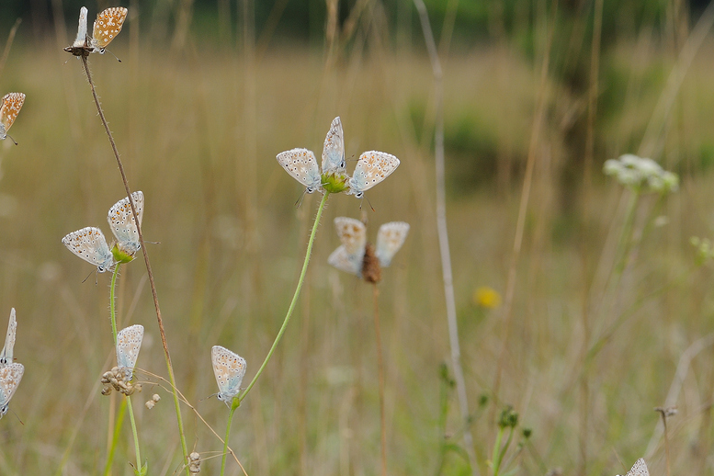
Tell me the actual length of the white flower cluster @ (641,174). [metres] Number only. 0.047
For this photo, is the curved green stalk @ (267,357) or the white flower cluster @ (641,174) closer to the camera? curved green stalk
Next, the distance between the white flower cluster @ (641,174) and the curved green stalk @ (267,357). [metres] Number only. 0.379
